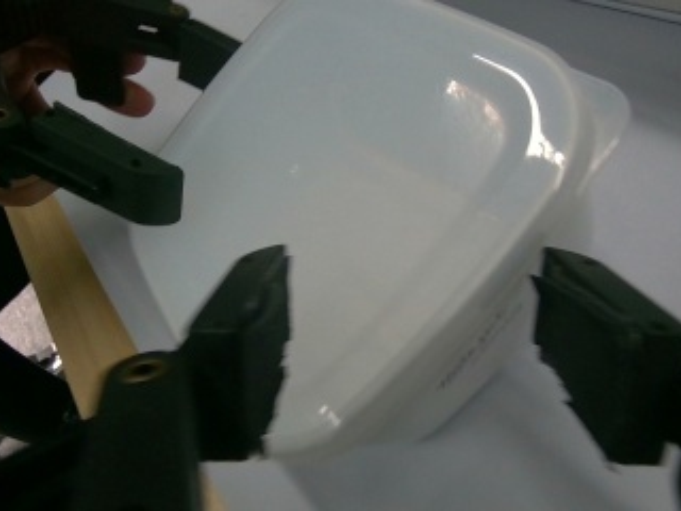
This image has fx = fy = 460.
Pixel column 113, row 390 is how far from the camera (millimetres)? -> About 64 mm
Which of the two, pixel column 194, row 482 or pixel column 609, row 52, is further from the camera? -> Pixel column 609, row 52
In terms of distance from the camera, by what margin does pixel column 618, row 482 exceed pixel column 241, row 367 (millimetres)? -> About 51 mm
How far off is pixel column 247, row 482 from whoever took this picture (millimetres)? -> About 169 mm
how far apart pixel column 267, row 228 and pixel column 609, row 52
Give it in millimetres. -> About 154 mm
From where this photo was taken, how far away is pixel column 267, row 228 (millimetres)? -> About 157 mm
